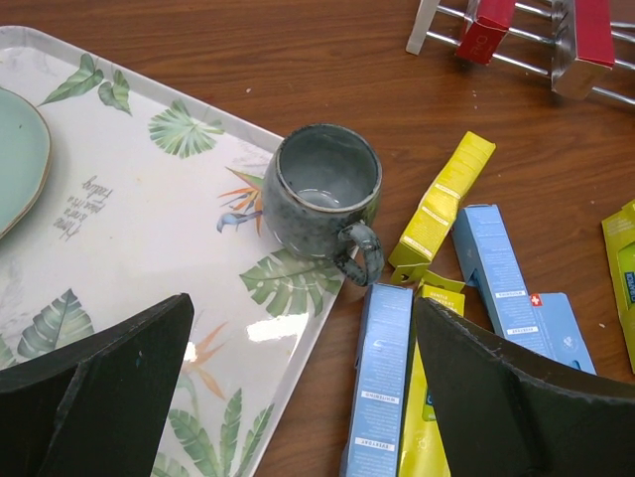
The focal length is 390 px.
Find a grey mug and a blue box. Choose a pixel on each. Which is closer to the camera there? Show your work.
Grey mug: at (322, 178), depth: about 35.0 cm
Blue box: at (371, 452), depth: about 25.5 cm
Compare the depths: 25.5 < 35.0
Answer: blue box
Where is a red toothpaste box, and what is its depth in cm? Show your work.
Position in the image: (488, 17)
Opposite edges: (465, 23), (505, 34)
Size in the image = sqrt((505 - 465)^2 + (34 - 23)^2) = 41 px
Real size: about 4.5 cm
Distance from the camera = focal length * real size / size in the image = 390 * 4.5 / 41 = 42.8 cm
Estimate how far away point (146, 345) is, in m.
0.109
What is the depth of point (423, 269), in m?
0.328
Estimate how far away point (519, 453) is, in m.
0.072
